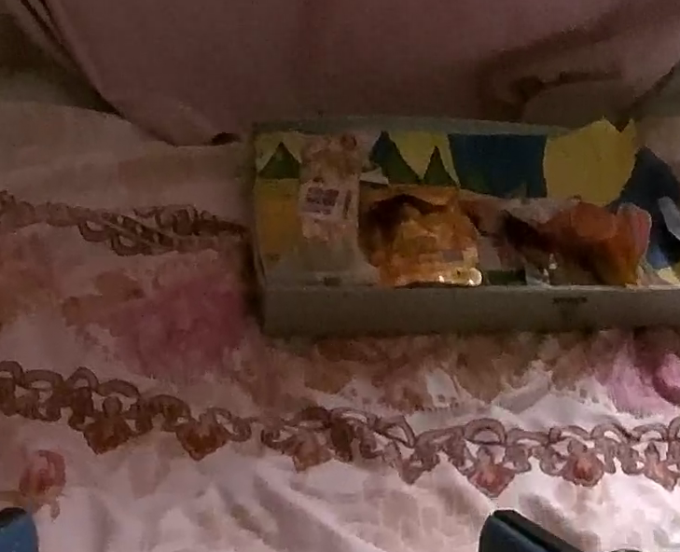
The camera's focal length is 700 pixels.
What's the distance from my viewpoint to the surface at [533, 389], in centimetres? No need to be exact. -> I'd estimate 38cm.
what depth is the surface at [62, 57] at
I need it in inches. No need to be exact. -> Looks like 25in.
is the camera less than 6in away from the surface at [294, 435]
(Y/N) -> N
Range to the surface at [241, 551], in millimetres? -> I'd say 263mm.
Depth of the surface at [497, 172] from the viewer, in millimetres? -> I'd estimate 606mm.
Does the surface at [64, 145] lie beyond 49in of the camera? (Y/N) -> N
